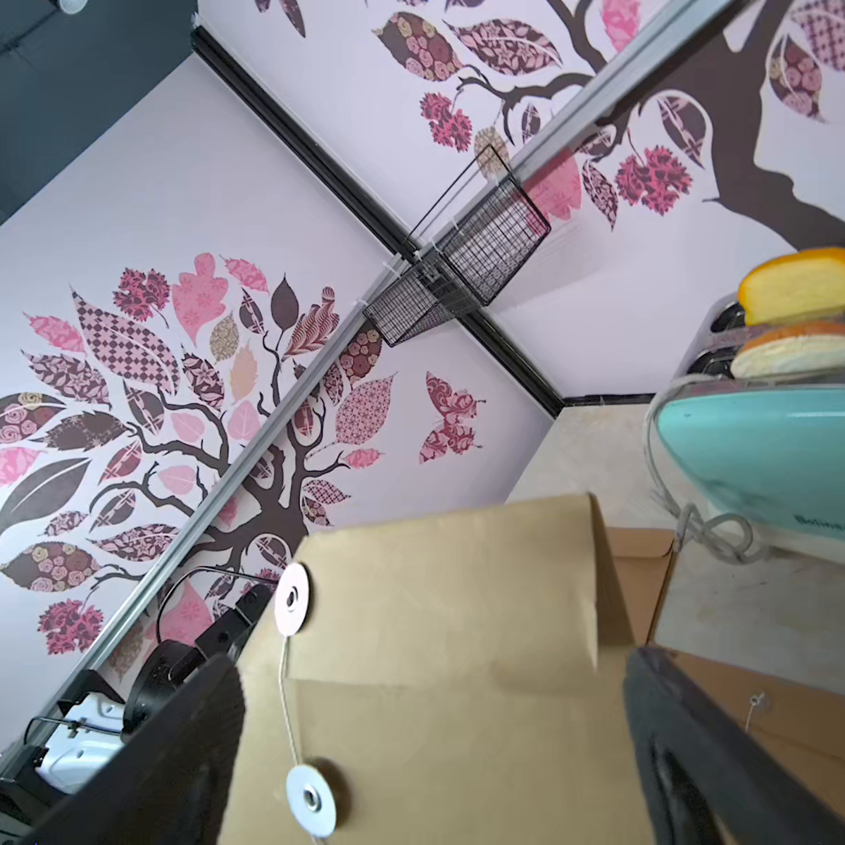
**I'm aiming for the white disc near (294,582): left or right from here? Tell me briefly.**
Going by the photo, left.

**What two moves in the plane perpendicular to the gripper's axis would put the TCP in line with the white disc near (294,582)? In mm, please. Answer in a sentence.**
It's 55 millimeters to the left and 53 millimeters down.

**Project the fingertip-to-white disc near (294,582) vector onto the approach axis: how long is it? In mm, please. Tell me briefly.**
About 75 millimeters along the axis.

